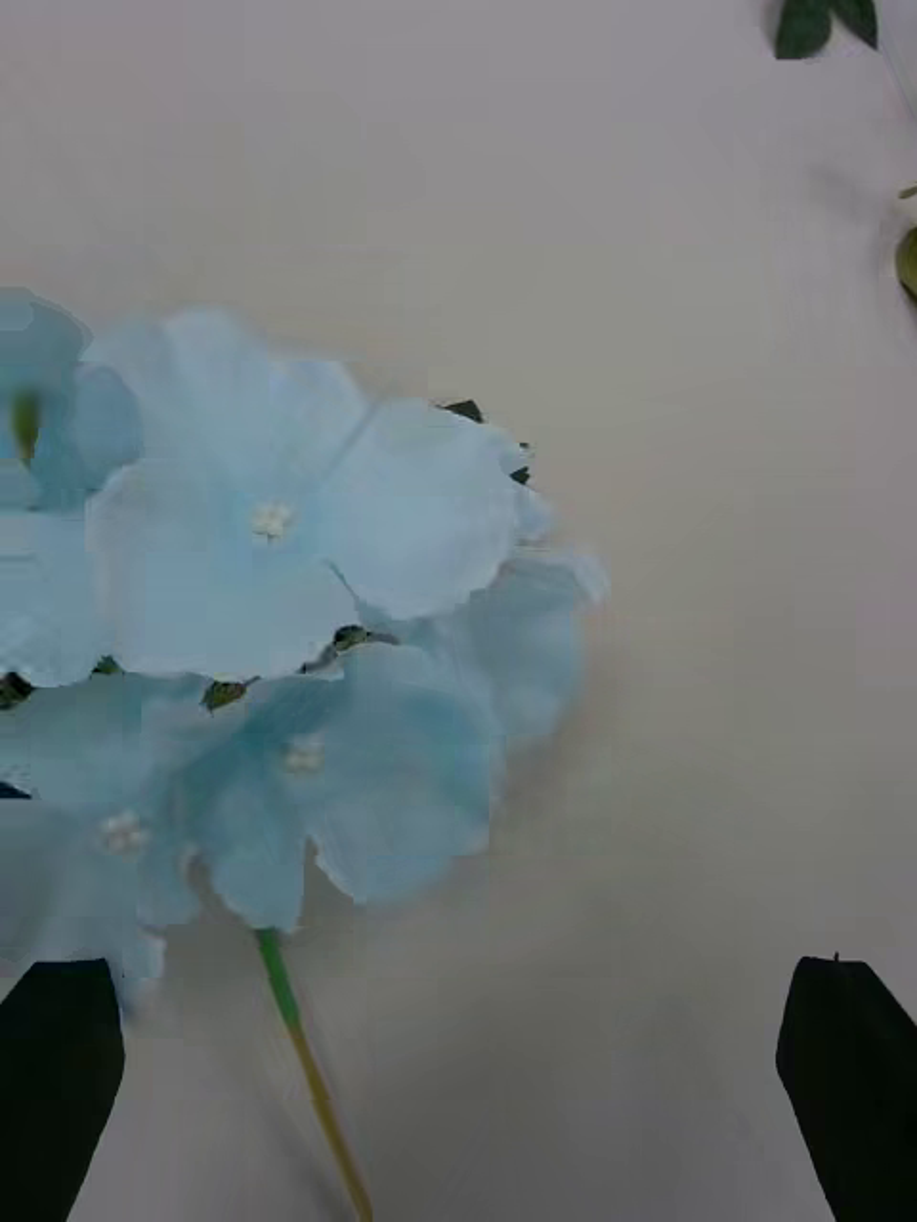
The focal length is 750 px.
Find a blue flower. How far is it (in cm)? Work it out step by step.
Pixel: (249, 510)
Endpoints: (98, 495), (514, 495)
Span in pixels = 514 - 98 = 416 px
Actual span ~ 5.5 cm
Depth = focal length * actual span / span in pixels = 750 * 5.5 / 416 = 9.9 cm
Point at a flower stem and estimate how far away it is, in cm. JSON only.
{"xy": [268, 944], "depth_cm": 17.7}
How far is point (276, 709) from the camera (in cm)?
9.4
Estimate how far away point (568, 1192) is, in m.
0.187
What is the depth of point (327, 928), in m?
0.183
